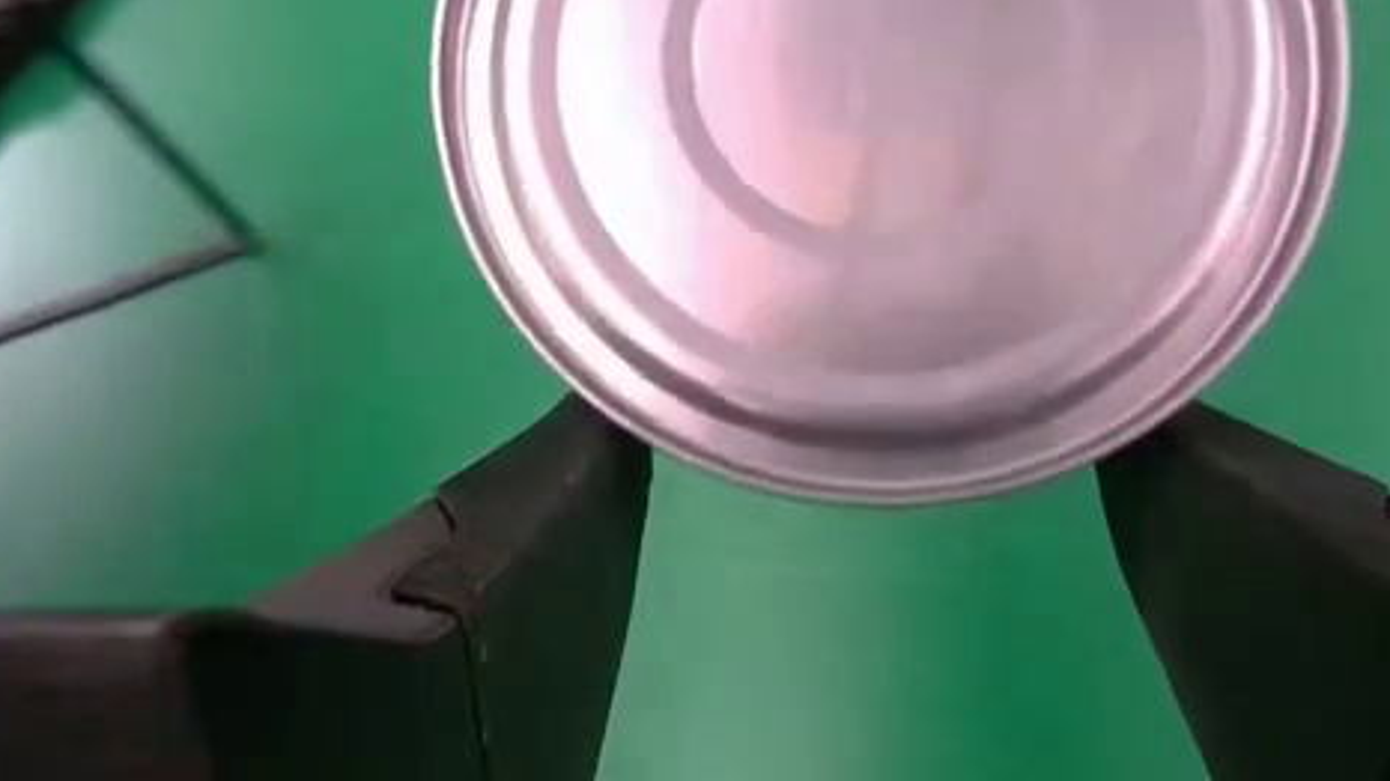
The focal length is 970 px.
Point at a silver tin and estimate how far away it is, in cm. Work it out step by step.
Pixel: (896, 40)
Edge pixels: (436, 105), (1343, 105)
Size in the image = 1343 - 436 = 907 px
Actual size ≈ 8.7 cm
Distance = focal length · actual size / size in the image = 970 · 8.7 / 907 = 9.3 cm
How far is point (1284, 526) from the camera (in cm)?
7.1
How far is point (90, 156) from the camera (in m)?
0.46
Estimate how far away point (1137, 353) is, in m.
0.09
